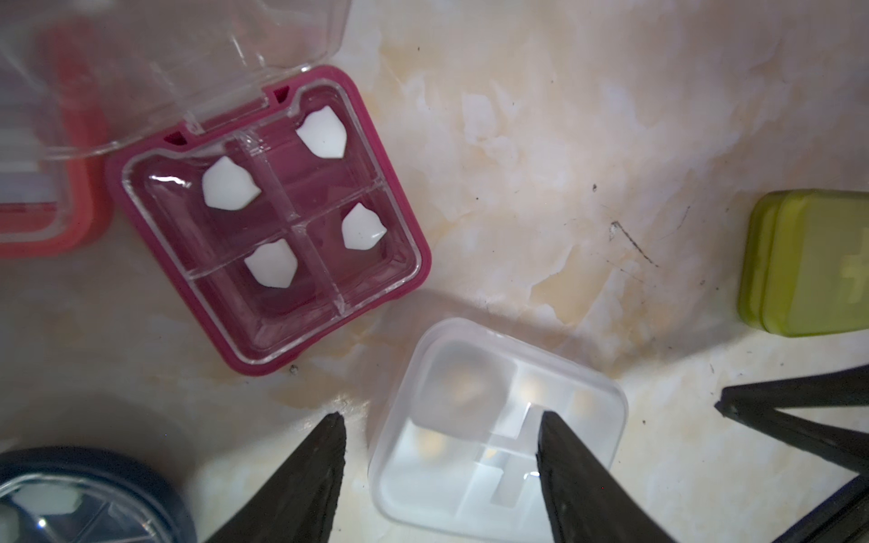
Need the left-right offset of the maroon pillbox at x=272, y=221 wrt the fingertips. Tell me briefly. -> 2.0 inches left.
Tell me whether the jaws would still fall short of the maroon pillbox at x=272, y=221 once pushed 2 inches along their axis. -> no
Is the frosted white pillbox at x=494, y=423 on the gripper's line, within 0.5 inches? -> no
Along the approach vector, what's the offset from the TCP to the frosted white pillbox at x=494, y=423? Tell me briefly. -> Around 0.4 inches to go.
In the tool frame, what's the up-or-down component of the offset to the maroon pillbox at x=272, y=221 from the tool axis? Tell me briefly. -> Around 2.3 inches up, I think.
